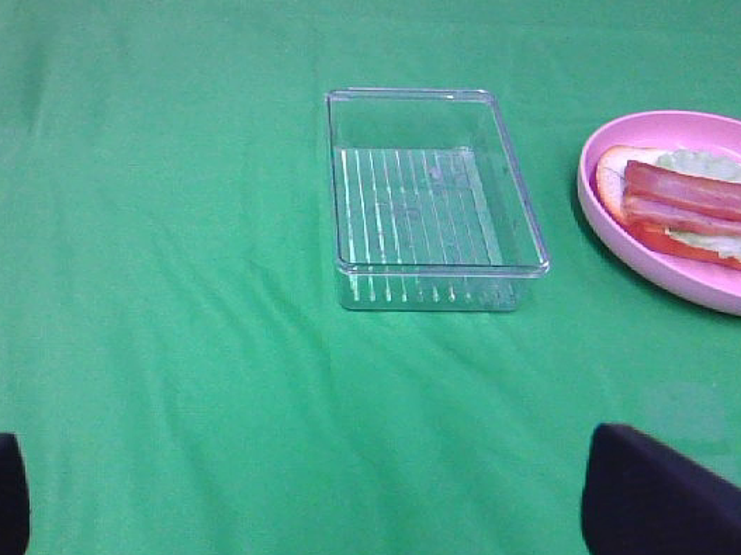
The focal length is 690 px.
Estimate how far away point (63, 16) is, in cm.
68.9
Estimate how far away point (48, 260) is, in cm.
48.3
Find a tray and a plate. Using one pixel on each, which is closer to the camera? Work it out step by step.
Tray: at (435, 186), depth ≈ 55.3 cm
Plate: at (629, 246), depth ≈ 48.2 cm
Comparison: 48.2 < 55.3
Closer: plate
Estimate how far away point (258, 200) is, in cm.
53.3
